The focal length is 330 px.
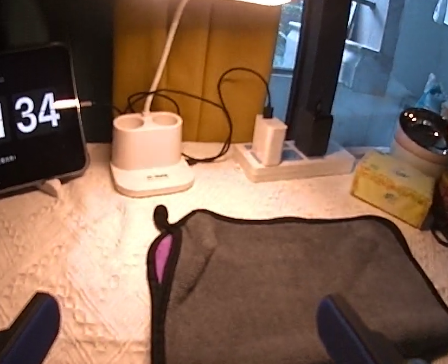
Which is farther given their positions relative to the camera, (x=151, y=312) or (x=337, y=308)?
(x=151, y=312)

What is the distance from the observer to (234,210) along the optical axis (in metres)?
0.40

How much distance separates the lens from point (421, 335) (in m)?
0.24

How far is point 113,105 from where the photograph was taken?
0.47 metres

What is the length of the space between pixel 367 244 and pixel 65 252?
1.095 ft

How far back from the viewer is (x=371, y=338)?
0.08 metres

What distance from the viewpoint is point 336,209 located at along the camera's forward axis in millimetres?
434

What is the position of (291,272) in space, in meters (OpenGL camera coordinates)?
(0.067, -0.088, -0.314)

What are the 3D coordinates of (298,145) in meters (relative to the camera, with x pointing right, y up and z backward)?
(0.118, 0.058, -0.511)

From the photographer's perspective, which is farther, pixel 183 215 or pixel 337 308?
pixel 183 215

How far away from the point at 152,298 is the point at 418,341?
0.810 feet

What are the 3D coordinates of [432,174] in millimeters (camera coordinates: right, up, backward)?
(329, 17, -447)

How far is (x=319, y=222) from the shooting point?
1.264 ft

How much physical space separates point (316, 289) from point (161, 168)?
0.841ft

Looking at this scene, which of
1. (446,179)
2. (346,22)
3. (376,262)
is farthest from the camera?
(346,22)

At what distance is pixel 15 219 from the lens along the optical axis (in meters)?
0.33

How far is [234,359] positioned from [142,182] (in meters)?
0.26

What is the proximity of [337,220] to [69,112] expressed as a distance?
0.37 m

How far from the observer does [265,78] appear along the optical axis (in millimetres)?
468

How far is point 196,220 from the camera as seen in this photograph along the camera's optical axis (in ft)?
1.11

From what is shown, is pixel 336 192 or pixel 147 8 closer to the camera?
pixel 147 8

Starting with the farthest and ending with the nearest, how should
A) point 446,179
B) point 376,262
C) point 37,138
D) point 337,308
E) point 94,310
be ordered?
point 446,179 → point 37,138 → point 376,262 → point 94,310 → point 337,308

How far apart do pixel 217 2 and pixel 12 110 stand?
11.82 inches
